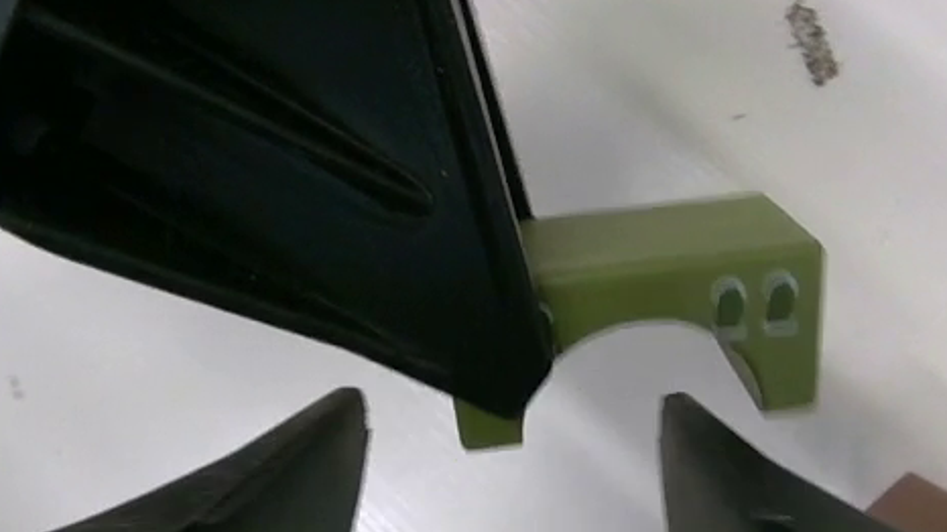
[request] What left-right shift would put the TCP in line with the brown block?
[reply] Maybe 12.2 cm right.
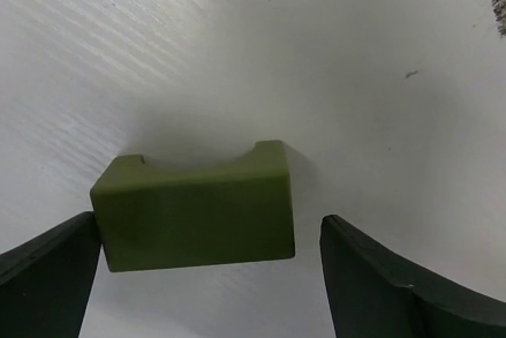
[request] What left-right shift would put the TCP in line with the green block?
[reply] Maybe 0.6 cm right.
